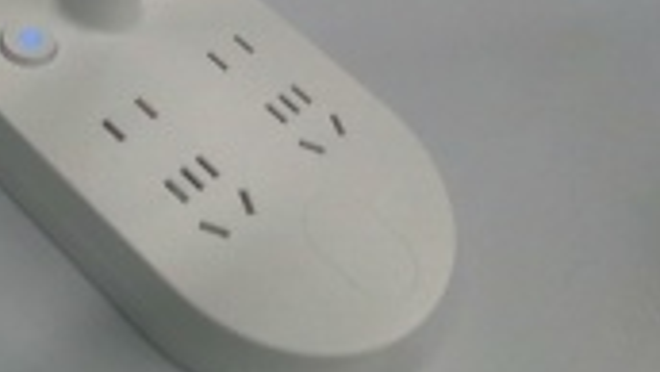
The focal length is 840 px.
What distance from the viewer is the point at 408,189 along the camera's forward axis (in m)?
0.251

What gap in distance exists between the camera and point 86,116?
0.217 m

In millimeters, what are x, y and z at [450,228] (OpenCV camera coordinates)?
(33, 12, 250)

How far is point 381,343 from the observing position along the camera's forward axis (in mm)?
219

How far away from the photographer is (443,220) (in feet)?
0.820

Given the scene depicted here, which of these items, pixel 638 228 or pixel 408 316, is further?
pixel 638 228

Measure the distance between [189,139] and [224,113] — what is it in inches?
0.59

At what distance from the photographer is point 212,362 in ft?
0.704

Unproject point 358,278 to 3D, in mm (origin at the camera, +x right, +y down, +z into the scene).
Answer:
(7, 24, 226)

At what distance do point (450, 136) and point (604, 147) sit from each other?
2.75 inches

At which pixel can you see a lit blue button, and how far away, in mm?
[36,47], 219 mm

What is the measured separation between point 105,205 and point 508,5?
9.19 inches

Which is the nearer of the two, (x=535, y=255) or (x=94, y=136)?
(x=94, y=136)

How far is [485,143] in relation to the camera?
323 mm

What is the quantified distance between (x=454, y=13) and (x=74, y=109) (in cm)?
19.4

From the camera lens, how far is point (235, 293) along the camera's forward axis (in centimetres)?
20.8

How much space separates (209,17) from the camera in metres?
0.255

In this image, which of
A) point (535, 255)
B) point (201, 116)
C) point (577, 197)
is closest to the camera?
point (201, 116)
